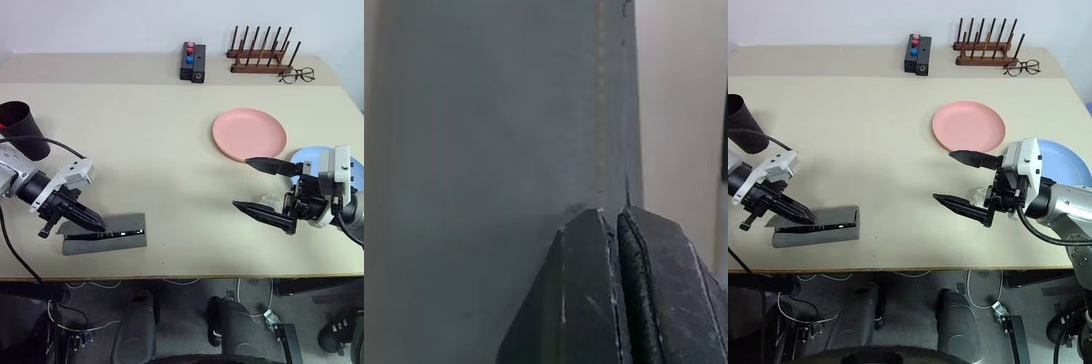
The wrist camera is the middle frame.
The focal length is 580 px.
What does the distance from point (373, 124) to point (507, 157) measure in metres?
0.027

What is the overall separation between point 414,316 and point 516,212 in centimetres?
2.5

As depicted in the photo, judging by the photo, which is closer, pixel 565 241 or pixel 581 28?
pixel 565 241

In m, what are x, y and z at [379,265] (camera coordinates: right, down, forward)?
(-0.029, 0.015, 0.100)

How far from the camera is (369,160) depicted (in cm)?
10.7

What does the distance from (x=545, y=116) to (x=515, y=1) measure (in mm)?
23

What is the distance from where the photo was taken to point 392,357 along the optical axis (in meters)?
0.096

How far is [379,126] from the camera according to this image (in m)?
0.106

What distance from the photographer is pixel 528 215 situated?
0.330 ft

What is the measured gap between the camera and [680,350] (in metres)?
0.062

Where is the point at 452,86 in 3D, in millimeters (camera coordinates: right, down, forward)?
(-17, -17, 104)

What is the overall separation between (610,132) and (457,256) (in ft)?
0.118

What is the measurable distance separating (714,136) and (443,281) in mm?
119

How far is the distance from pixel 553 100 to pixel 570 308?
4.9cm

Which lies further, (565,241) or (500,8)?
(500,8)

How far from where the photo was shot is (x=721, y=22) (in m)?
0.196

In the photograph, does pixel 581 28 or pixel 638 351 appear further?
pixel 581 28

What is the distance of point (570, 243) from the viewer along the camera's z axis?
8.3 cm

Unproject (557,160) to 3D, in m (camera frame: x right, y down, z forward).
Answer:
(0.002, -0.004, 0.103)

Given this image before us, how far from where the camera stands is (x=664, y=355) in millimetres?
62

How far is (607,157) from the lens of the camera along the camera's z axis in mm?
105
